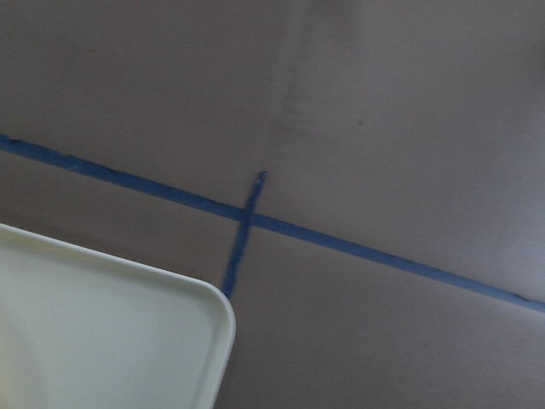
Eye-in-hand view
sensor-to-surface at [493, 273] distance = 382 millimetres
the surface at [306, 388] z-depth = 296 millimetres
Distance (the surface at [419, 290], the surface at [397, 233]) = 53 millimetres
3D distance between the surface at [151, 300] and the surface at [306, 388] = 133 millimetres
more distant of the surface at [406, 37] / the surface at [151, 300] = the surface at [406, 37]
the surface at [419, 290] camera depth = 347 millimetres
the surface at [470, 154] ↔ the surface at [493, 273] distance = 118 millimetres
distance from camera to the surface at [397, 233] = 349 millimetres
